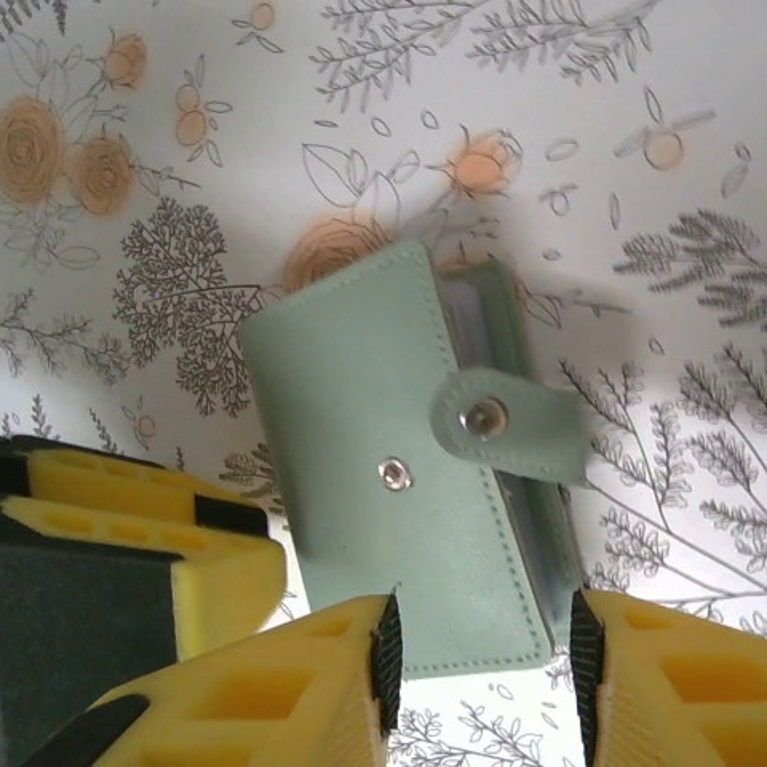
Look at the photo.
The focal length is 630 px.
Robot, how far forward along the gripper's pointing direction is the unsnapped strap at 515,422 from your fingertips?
It's 0.054 m.

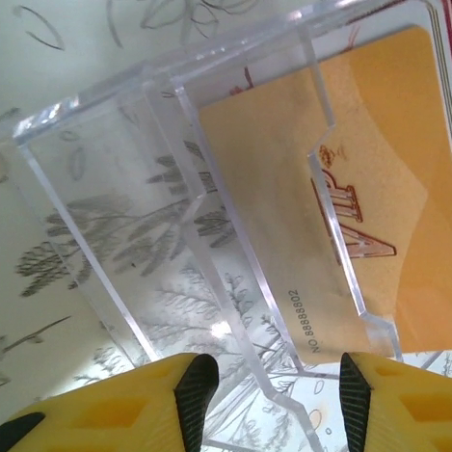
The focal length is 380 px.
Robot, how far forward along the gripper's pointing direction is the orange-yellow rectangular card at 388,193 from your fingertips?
It's 0.017 m.

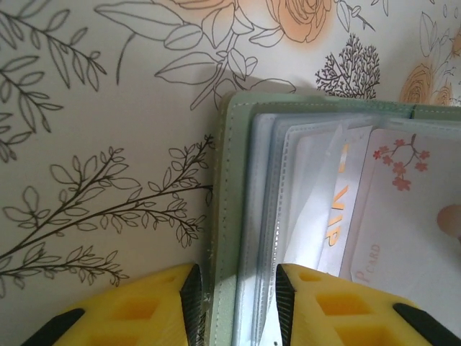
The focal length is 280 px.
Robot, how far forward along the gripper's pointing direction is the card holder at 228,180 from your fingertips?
It's 0.006 m.

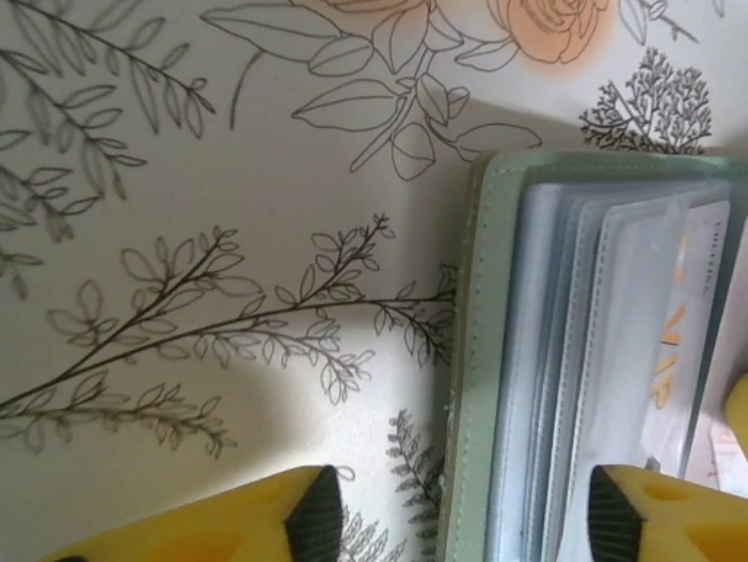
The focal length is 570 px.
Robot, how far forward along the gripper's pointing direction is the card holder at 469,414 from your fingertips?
It's 0.022 m.

